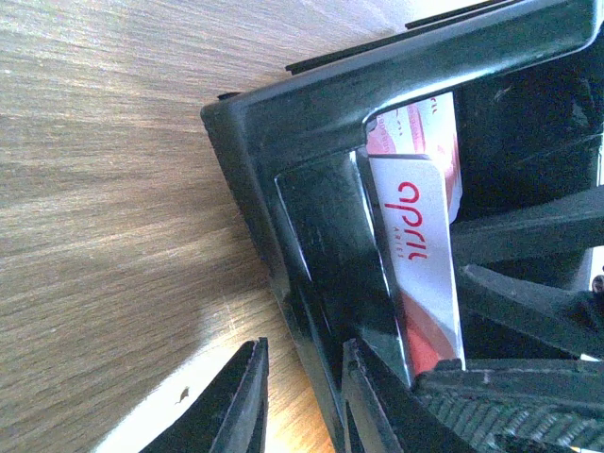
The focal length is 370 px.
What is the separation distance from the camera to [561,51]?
0.06 meters

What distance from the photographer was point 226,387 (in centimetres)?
6.8

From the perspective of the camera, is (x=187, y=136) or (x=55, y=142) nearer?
(x=55, y=142)

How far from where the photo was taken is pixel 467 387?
66mm

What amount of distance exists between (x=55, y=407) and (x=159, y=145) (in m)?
0.06

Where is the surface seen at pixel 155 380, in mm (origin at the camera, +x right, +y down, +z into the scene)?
(-36, 37, 90)

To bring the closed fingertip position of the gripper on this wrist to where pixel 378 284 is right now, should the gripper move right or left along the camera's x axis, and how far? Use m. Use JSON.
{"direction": "right", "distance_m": 0.017}

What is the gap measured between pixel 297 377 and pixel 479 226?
81 mm

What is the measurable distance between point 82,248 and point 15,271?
0.01m

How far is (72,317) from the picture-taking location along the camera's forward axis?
0.07 meters

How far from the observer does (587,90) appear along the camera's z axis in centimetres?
15.6

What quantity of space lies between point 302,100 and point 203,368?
7.6 centimetres

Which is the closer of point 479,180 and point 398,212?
point 398,212

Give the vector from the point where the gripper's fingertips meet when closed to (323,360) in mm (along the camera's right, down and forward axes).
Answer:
(5, -3, -6)

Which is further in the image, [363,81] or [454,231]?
[454,231]

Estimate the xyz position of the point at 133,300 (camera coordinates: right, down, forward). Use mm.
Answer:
(-38, 16, 84)

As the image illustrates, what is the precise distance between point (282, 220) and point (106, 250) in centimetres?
3.9

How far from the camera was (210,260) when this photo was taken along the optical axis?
10.0cm

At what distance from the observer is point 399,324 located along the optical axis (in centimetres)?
9.0

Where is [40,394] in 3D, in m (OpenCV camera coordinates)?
(-0.051, 0.032, 0.071)

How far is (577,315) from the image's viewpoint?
0.355 feet

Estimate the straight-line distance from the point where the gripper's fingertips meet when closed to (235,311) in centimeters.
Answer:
2.6

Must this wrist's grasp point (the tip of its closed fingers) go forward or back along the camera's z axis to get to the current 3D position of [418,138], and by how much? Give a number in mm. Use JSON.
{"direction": "forward", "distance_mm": 59}

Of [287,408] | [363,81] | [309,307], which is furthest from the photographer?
[287,408]

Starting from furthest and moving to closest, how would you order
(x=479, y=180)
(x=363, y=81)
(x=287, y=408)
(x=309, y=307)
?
1. (x=479, y=180)
2. (x=287, y=408)
3. (x=309, y=307)
4. (x=363, y=81)

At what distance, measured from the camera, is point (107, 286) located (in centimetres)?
8.0

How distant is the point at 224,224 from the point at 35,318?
48 mm
